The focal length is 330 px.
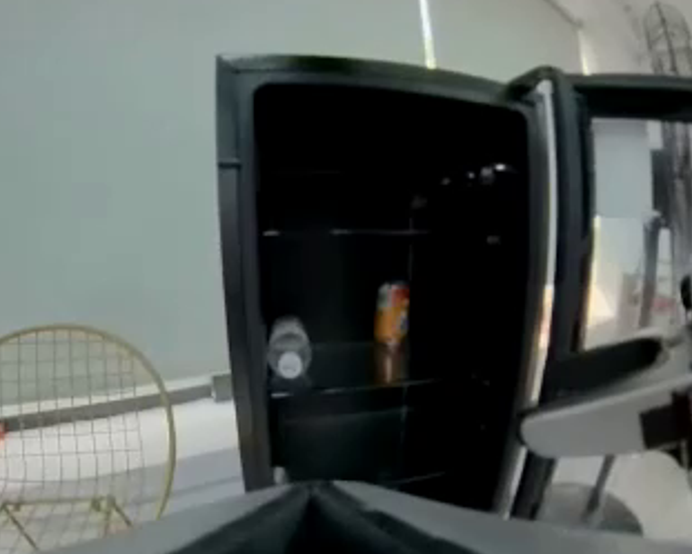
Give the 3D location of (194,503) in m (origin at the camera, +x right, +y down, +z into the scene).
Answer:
(-0.365, 0.560, 0.658)

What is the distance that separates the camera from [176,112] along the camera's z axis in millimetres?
799

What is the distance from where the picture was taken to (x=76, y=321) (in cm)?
69.7

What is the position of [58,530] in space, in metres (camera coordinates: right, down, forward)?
(-0.665, 0.588, 0.479)

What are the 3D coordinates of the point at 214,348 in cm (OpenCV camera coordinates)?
(-37.8, 20.3, 90.3)

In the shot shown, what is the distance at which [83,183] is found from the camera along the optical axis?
0.688m

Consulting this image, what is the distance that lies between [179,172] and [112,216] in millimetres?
212

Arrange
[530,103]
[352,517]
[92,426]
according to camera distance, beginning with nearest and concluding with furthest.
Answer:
[352,517] < [530,103] < [92,426]

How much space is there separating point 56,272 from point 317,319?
677mm

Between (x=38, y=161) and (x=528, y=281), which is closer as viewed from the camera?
(x=528, y=281)

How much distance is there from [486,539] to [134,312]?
0.930 metres

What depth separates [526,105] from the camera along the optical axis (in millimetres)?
361

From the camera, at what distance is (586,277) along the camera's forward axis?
31.9 cm

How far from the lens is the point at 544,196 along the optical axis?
368mm

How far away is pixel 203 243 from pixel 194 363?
347 mm

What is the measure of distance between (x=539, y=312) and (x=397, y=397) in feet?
1.212

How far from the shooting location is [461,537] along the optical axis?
6.1 cm

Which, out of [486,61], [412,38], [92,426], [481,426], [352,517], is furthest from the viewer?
[486,61]

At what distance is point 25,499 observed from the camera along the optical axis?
445mm

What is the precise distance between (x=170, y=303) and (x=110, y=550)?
889mm

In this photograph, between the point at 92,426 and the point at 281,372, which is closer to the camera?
the point at 281,372

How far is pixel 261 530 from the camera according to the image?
68 mm

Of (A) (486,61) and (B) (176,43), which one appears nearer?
(B) (176,43)
